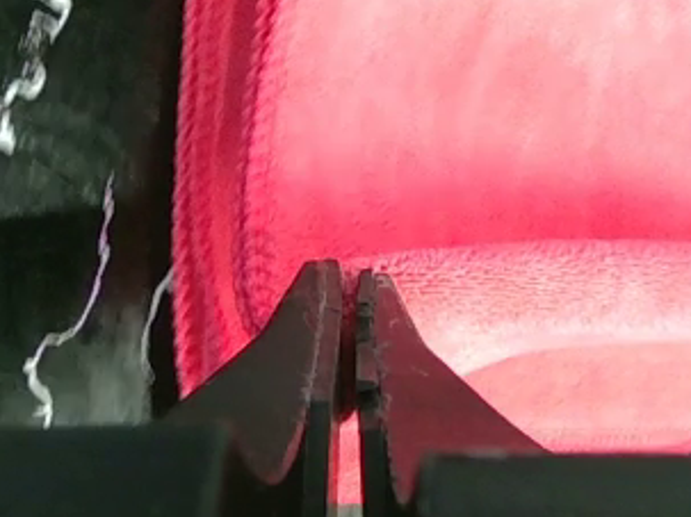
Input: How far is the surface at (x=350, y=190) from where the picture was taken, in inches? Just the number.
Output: 7.7
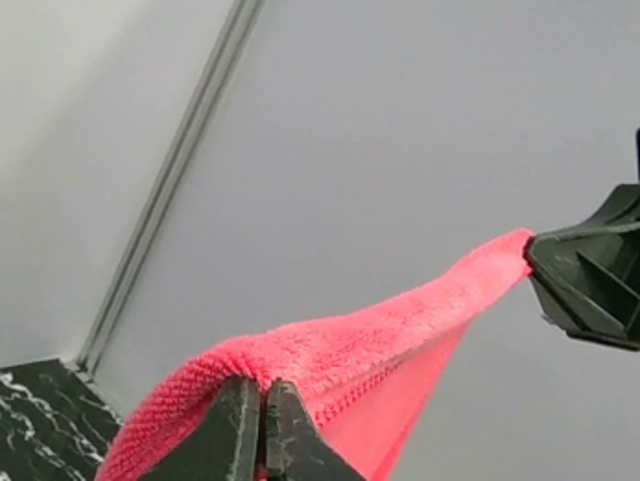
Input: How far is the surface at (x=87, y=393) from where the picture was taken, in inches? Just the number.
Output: 43.9
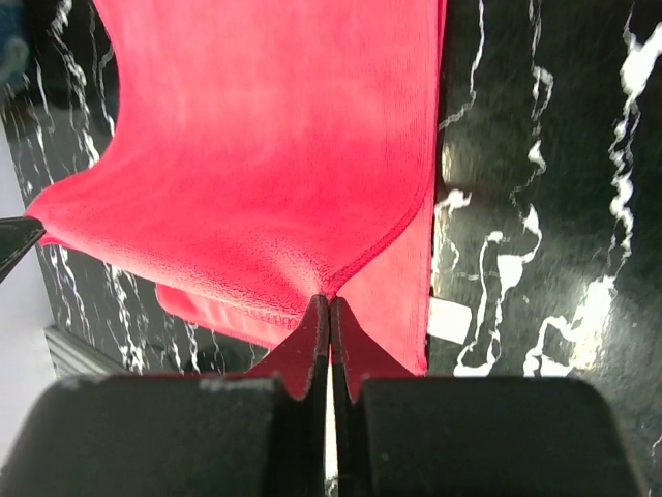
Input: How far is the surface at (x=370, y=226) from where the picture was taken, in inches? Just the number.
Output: 8.7
